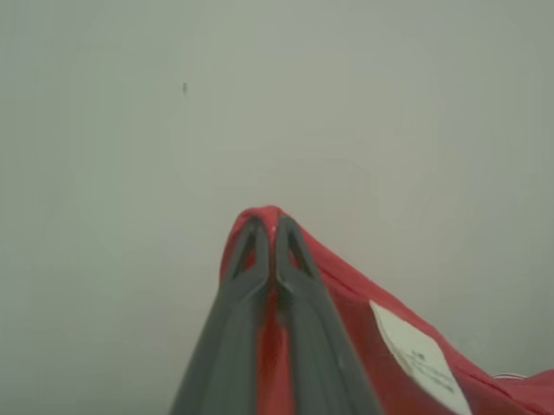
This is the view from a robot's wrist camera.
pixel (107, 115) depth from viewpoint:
26 cm.
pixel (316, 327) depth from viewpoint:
7 cm.
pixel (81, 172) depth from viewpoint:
26 cm.
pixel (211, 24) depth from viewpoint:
27 cm.
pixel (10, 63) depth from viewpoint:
23 cm.
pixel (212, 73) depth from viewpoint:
28 cm.
